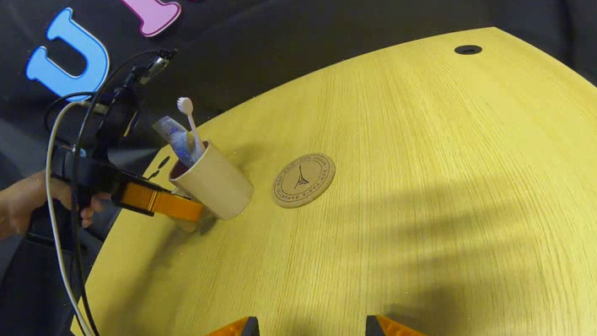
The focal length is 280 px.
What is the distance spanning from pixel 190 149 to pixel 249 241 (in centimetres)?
15.0

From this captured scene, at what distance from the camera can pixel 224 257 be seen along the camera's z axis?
0.997 ft

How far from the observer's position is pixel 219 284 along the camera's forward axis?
273 mm

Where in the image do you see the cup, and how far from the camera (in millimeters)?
(217, 184), 325 millimeters

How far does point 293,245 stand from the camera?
0.265 metres

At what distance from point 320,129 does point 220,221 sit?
21.1cm

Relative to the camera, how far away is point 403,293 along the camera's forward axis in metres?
0.171

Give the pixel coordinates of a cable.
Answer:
(56, 230)

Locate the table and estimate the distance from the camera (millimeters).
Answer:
[474,188], 203 millimeters

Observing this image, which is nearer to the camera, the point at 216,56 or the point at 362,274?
the point at 362,274

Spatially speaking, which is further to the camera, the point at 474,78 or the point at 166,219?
the point at 166,219

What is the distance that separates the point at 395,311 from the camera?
6.43 inches

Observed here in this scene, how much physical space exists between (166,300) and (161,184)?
0.410m

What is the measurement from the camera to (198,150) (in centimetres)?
32.1

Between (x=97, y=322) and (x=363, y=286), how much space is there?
1.834 feet

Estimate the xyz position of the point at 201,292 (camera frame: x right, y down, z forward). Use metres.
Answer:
(-0.117, 0.165, 0.277)

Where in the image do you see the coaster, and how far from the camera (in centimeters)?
(303, 180), 33.2 centimeters

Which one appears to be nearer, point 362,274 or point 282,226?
point 362,274

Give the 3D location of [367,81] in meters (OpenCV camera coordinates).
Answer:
(0.119, -0.176, 0.446)

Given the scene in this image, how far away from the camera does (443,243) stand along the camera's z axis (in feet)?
0.603

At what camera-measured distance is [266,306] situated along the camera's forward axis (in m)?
0.222
